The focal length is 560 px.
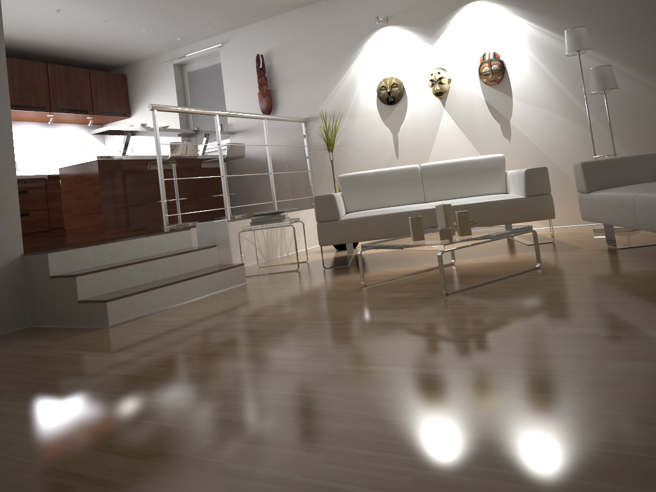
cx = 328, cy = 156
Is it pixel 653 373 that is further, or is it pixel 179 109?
pixel 179 109

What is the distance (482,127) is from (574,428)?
4.52 meters

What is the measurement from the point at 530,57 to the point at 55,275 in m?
4.37

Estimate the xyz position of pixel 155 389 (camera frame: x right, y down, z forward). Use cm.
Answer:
(-58, 79, 189)

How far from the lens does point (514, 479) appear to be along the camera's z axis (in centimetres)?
106

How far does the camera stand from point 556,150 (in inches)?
205

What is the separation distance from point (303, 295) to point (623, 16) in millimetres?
3766

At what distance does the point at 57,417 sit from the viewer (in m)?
1.74

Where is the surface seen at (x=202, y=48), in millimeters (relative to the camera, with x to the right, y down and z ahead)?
(-1657, -1427, 7422)

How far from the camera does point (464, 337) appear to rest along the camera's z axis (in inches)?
80.0

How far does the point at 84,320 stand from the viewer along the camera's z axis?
10.6 feet

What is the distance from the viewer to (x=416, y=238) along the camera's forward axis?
10.5ft

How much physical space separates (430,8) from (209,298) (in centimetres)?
375

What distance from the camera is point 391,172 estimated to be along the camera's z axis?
4928mm

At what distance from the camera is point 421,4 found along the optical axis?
586cm

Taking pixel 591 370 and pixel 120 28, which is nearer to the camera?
pixel 591 370

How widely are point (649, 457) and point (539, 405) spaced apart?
0.31 m

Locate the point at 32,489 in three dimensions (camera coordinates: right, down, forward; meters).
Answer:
(-0.67, 0.76, 1.27)

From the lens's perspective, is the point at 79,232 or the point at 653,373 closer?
the point at 653,373

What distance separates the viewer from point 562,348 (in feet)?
5.82

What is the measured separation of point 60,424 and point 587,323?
1776 millimetres

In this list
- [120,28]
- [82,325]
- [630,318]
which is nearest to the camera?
[630,318]

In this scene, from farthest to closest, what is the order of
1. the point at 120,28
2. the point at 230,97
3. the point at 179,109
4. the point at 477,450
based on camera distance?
1. the point at 230,97
2. the point at 120,28
3. the point at 179,109
4. the point at 477,450
